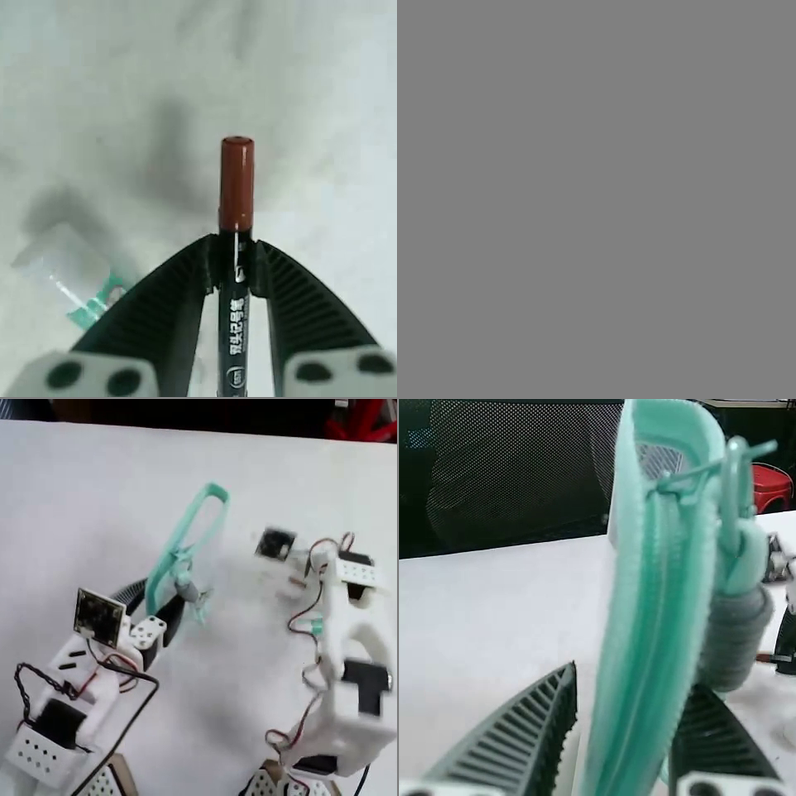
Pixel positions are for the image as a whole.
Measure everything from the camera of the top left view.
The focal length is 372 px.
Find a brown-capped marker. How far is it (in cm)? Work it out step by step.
Pixel: (236, 179)
Opposite edges: (235, 231), (238, 137)
Size in pixels = √((238 - 235)² + (231 - 137)²) = 94 px
Real size ≈ 3.0 cm
Depth = focal length · real size / size in pixels = 372 · 3.0 / 94 = 11.9 cm
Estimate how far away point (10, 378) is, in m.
0.138
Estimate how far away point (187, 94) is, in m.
0.125
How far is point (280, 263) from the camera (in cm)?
11.8
